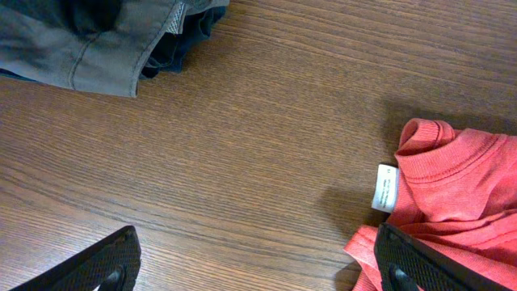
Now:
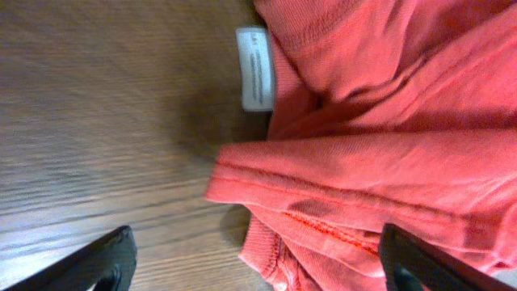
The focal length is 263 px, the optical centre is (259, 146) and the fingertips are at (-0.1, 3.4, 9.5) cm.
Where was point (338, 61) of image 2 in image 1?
[441, 199]
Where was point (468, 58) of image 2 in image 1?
out of view
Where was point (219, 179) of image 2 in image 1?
[356, 242]
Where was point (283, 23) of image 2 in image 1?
[410, 170]
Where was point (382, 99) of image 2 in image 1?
[468, 230]
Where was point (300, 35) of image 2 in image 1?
[419, 179]
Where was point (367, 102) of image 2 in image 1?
[457, 228]
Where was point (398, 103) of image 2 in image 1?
[481, 235]
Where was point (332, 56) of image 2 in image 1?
[437, 195]
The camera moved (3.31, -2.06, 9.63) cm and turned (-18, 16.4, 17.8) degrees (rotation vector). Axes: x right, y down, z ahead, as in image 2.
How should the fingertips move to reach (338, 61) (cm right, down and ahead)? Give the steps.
Same point in image 1: (441, 199)
Lens distortion: small
Without the rotation = (441, 199) rotated by (18, -16.4, -17.8) degrees = (343, 74)
Parallax in y = 74 − 61 = 13 px
Pixels from centre = 74 − 146 = -72 px
Depth = (focal length × move down − pixels from centre × move ahead) ÷ parallax = (263 × (-2.06) − (-72) × 9.63) ÷ 13 = (-541.78 − (-693.36)) ÷ 13 = 151.58 ÷ 13 = 11.7 cm
Right of the camera = (x − centre x) × depth ÷ focal length = (338 − 259) × 11.7 ÷ 263 = 3.5 cm
Down from the camera = (y − centre y) × depth ÷ focal length = (61 − 146) × 11.7 ÷ 263 = -3.8 cm
From the fingertips = (right, down, depth) − fingertips = (3.5, -3.8, 11.7) − (-0.1, 3.4, 9.5) = (3.6, -7.2, 2.2) cm
Between the fingers? no
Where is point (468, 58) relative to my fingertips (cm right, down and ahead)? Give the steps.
Same point in image 1: out of view, so can't triangulate
Depth ≈ 12.4 cm
Right of the camera ≈ 10.0 cm
Down from the camera ≈ -4.2 cm
From the fingertips = (right, down, depth) − fingertips = (10.0, -4.2, 12.4) − (-0.1, 3.4, 9.5) = (10.1, -7.6, 2.9) cm
Between the fingers? no
